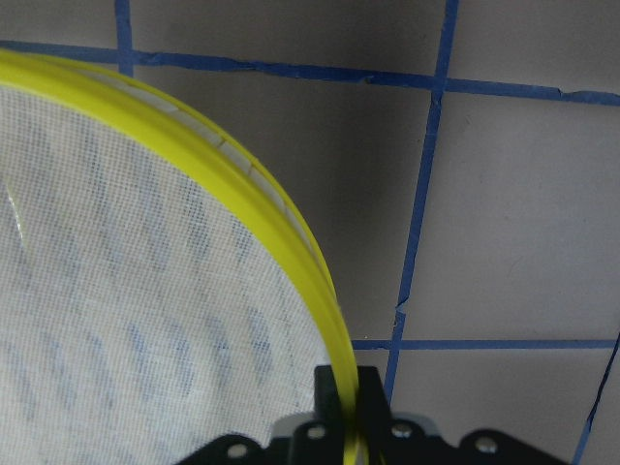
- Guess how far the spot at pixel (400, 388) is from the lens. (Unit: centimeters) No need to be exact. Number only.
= 45
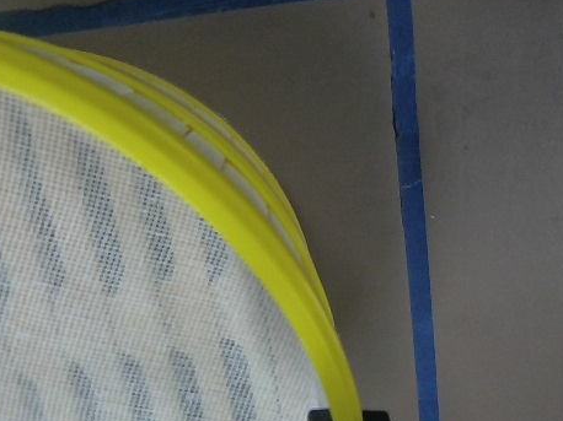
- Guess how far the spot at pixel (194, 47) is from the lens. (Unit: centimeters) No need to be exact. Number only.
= 23
